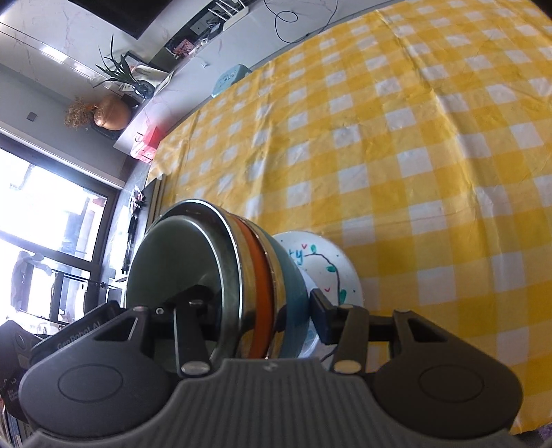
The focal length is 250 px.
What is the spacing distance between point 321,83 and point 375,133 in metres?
0.137

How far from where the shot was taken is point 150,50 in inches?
54.19

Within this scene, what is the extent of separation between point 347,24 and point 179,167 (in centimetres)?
42.6

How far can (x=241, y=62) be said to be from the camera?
131.0 centimetres

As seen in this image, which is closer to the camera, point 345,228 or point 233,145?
point 345,228

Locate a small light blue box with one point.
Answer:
(229, 79)

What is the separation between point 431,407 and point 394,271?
161 mm

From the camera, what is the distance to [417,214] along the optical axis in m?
0.187

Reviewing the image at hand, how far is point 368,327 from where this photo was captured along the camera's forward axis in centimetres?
7.9

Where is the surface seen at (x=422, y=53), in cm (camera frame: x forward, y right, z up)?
(22.0, 18.5, 22.1)

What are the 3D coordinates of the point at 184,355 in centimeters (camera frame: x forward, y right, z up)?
(6.1, -2.3, -3.3)

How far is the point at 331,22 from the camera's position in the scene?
1024 millimetres

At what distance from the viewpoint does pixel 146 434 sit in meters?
0.032

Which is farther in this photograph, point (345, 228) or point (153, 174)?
point (153, 174)

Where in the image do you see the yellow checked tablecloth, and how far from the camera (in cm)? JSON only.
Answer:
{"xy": [414, 137], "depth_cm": 20.7}

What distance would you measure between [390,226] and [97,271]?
2.467 metres

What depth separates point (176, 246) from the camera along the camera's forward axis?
159 millimetres

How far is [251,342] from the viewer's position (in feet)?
0.320

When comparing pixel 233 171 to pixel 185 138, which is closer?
pixel 233 171
